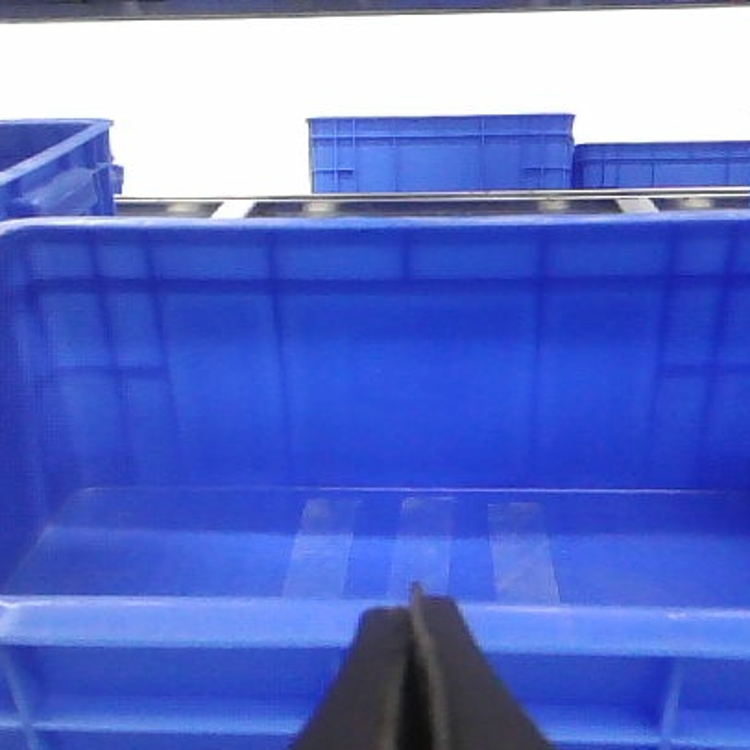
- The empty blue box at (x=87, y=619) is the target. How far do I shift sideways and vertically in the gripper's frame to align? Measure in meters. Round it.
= 0.07 to the left; 0.03 down
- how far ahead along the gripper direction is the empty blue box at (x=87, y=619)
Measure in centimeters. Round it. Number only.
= 6
